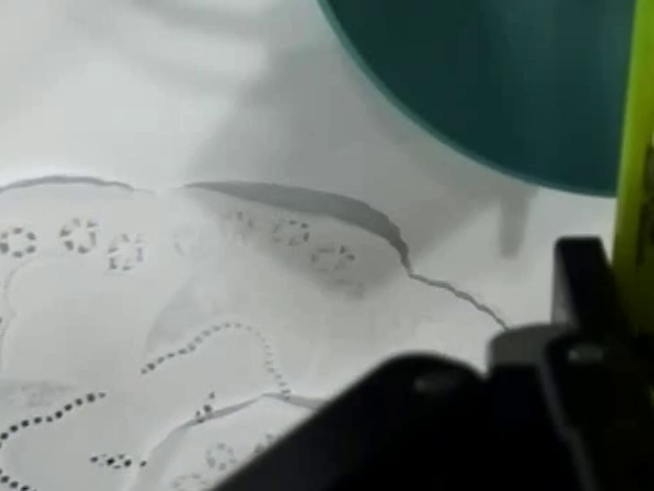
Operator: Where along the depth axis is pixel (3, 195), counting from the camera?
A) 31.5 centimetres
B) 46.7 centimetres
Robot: A
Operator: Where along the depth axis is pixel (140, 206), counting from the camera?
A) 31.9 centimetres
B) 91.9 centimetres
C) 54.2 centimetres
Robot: A
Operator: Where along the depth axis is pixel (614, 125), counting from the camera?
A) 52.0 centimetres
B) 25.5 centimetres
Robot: B
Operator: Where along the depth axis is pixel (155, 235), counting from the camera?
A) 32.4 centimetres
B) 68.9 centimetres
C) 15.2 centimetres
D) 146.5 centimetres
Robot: A
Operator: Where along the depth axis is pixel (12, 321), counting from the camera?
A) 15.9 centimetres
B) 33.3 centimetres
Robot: B
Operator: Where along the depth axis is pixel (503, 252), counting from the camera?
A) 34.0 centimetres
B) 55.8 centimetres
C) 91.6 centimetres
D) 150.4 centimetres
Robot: A
